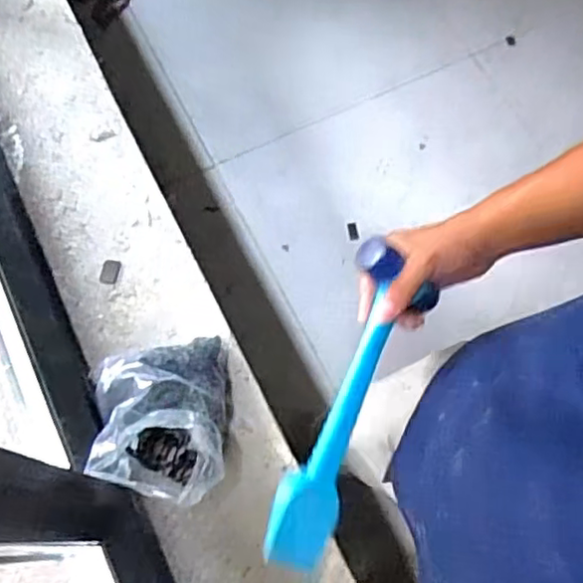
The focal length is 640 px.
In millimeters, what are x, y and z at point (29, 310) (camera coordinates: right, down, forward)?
(-334, 25, 821)

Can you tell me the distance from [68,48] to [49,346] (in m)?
0.52

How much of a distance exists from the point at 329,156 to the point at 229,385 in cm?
97.1

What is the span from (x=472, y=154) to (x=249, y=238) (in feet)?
2.12

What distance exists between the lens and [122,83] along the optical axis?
1.71 m

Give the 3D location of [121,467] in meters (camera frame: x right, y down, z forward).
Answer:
(-0.192, 0.198, 0.725)

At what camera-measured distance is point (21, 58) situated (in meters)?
1.04

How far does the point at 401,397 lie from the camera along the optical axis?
635 mm

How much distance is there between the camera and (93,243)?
91.1 cm

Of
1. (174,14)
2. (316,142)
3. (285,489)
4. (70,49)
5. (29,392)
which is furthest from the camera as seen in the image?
(174,14)

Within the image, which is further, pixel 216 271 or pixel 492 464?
pixel 216 271

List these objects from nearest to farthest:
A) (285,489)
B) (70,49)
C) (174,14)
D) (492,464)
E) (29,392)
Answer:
(492,464) → (285,489) → (29,392) → (70,49) → (174,14)

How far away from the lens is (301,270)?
157.5cm

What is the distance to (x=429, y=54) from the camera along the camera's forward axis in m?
1.72

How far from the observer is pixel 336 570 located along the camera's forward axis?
2.453ft

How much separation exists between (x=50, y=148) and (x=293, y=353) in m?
0.70

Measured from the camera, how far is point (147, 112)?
1.65 meters

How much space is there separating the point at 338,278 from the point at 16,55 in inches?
33.52

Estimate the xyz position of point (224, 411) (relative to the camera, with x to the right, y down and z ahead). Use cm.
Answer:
(-8.4, 15.0, 79.9)

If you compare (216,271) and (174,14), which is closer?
(216,271)

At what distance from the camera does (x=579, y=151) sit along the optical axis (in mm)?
515

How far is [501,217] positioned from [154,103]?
133.0cm

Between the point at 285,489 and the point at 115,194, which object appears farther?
the point at 115,194
